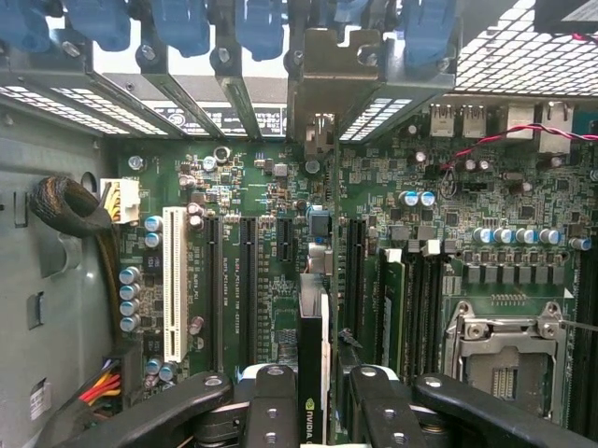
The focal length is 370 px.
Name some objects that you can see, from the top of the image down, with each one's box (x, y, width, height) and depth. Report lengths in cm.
- blue plastic clip: [235, 0, 49, 62]; 9.0 cm
- blue plastic clip: [151, 0, 59, 58]; 8.8 cm
- blue plastic clip: [64, 0, 67, 51]; 8.8 cm
- blue plastic clip: [402, 0, 54, 68]; 8.9 cm
- silver metal bracket: [294, 29, 87, 109]; 10.1 cm
- green computer motherboard: [118, 129, 480, 295]; 21.3 cm
- black braided cable: [30, 176, 91, 165]; 14.7 cm
- white pci slot: [163, 207, 25, 155]; 20.2 cm
- black pcie slot: [239, 217, 19, 150]; 21.1 cm
- black pcie slot: [205, 217, 18, 154]; 21.2 cm
- black pcie slot: [277, 218, 17, 44]; 21.1 cm
- black pcie slot: [344, 219, 23, 121]; 21.2 cm
- black pcie slot: [568, 239, 30, 202]; 22.7 cm
- black pcie slot: [375, 249, 12, 116]; 21.3 cm
- black pcie slot: [400, 254, 43, 130]; 21.5 cm
- silver metal bracket: [444, 301, 123, 123]; 21.7 cm

